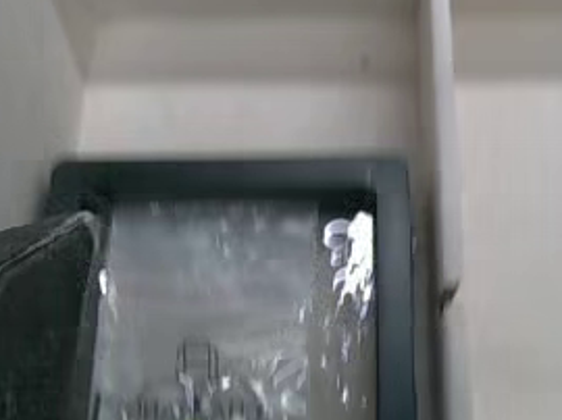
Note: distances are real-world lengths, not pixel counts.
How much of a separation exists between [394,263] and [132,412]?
5.5 centimetres

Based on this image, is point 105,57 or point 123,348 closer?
point 123,348

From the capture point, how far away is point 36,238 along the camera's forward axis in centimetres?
8.9

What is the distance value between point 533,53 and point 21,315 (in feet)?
0.451

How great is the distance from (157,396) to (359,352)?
3.8 cm

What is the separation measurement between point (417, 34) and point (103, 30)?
7.1 cm

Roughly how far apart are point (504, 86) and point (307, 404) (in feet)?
0.264

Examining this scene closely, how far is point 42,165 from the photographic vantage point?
162 millimetres

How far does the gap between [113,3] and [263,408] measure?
9.1 cm

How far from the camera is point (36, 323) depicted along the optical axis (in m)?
0.081

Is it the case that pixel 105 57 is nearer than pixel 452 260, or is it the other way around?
pixel 452 260

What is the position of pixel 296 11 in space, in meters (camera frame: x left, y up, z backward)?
(-0.003, 0.044, -0.179)

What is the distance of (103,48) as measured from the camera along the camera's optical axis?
0.621ft

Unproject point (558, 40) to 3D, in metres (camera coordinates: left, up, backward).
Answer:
(-0.062, 0.038, -0.180)

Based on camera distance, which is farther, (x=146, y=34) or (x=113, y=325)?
(x=146, y=34)

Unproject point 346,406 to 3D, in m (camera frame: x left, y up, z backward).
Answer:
(-0.012, -0.036, -0.154)

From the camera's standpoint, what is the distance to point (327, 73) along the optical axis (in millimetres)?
184

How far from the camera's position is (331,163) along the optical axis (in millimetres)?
157

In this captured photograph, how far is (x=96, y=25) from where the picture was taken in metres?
0.186

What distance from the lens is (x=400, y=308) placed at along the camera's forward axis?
5.80 inches

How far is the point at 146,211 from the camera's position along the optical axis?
165mm
